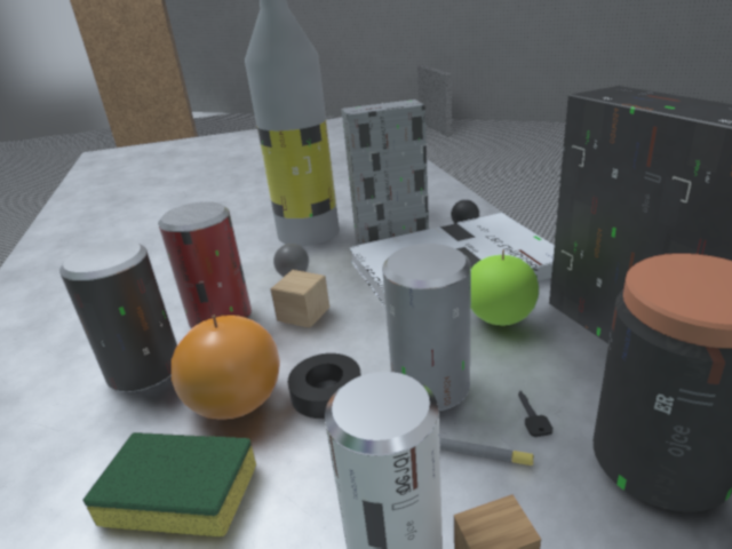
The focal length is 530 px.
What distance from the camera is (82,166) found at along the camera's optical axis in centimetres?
116.4

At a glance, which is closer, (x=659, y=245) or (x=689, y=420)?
(x=689, y=420)

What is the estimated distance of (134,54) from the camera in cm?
250.5

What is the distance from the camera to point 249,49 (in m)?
0.624

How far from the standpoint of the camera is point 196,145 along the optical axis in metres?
1.247

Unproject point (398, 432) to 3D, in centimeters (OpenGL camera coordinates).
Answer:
(1.4, -6.8, -22.7)

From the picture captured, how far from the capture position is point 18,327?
598 mm

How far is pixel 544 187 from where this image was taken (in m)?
2.514

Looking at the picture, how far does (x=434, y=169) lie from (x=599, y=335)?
1.784 feet

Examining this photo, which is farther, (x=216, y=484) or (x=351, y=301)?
(x=351, y=301)

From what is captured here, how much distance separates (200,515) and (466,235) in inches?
17.45

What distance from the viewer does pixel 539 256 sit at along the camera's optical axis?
0.592 metres

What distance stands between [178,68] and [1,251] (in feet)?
3.811

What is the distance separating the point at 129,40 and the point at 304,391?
256.5cm

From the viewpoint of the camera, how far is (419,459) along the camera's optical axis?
23.2 cm

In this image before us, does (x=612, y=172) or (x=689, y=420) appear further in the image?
(x=612, y=172)

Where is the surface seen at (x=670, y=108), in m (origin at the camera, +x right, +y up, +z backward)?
(0.223, 0.121, -0.373)
